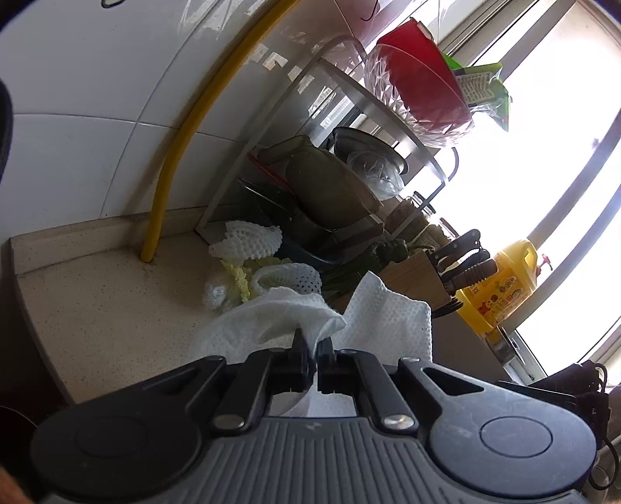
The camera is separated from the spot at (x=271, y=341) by 13.4cm.
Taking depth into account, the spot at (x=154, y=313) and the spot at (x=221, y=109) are 24.0cm apart.
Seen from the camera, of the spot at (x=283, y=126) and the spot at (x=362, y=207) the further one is the spot at (x=362, y=207).
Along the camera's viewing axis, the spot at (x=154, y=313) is 29.1cm out.
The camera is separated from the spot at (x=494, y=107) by 29.9cm.
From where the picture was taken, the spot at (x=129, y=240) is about 30.5cm away.
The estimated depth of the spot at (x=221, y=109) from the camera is 27.8cm.
